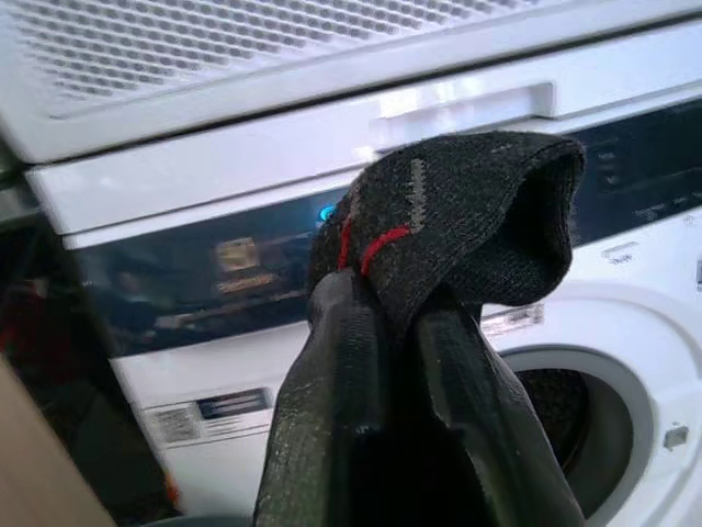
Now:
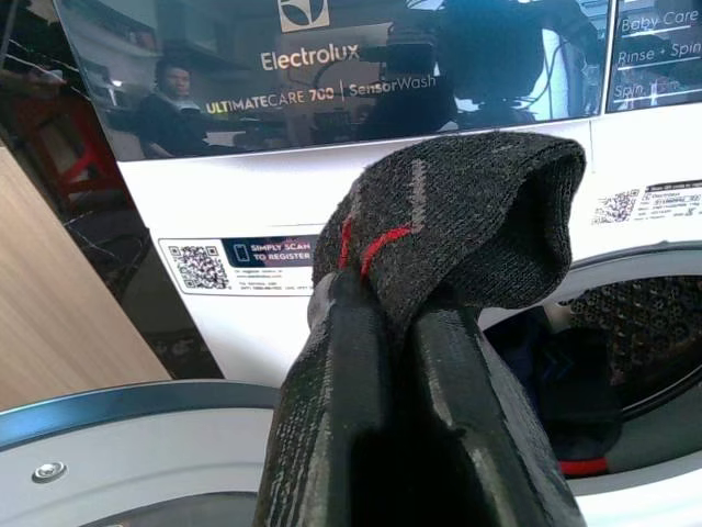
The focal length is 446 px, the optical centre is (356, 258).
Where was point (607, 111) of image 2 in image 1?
hidden
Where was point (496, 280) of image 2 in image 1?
on the gripper
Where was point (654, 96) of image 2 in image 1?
hidden
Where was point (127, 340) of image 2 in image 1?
[93, 512]
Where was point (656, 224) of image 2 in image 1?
hidden
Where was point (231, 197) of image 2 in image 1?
[201, 370]
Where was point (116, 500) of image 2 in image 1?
out of view
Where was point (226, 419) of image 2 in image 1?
out of view
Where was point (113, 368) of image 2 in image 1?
out of view
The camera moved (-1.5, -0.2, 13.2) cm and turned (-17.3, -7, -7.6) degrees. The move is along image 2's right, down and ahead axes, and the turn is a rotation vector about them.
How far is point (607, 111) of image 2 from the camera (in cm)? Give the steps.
Same point in image 1: hidden, so can't triangulate
Depth by eye ≈ 21.3 cm
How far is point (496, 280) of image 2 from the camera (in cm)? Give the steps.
Same point in image 1: it moves with the camera, so can't triangulate
Depth by eye ≈ 9.7 cm
